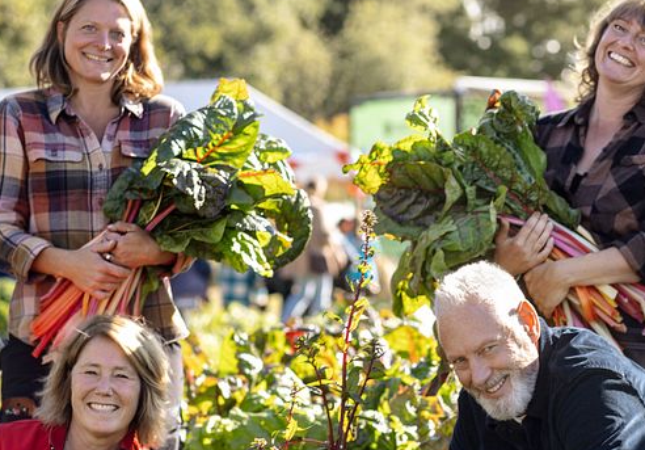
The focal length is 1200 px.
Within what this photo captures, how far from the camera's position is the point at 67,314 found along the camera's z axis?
138 inches

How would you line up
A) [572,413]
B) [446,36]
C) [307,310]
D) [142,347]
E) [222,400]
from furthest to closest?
1. [446,36]
2. [307,310]
3. [222,400]
4. [142,347]
5. [572,413]

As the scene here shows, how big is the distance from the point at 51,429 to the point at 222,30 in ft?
139

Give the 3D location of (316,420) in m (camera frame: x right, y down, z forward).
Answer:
(-0.02, 0.57, 3.51)

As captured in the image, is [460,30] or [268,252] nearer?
[268,252]

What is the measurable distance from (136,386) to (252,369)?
1.08 meters

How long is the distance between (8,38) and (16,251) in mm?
28087

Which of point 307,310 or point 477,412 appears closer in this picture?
point 477,412

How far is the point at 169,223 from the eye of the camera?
3449mm

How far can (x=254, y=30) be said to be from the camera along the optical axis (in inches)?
1793

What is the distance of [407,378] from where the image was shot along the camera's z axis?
3.96 m

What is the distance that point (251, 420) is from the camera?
145 inches

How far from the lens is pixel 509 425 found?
9.15ft

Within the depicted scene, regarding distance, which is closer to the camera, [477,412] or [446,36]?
[477,412]

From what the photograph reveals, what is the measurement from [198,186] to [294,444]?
0.79m

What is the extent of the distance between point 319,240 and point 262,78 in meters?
33.8

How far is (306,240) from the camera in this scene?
368 cm

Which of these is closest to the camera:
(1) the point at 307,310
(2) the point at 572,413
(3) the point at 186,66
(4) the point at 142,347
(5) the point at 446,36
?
(2) the point at 572,413

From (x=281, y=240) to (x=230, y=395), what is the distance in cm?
76

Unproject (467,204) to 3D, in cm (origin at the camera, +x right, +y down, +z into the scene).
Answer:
(40, -6, 335)

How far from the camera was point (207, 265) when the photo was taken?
1058cm

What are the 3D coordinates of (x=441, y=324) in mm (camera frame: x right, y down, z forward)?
(260, 219, 2633)

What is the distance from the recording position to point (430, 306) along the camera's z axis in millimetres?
4004
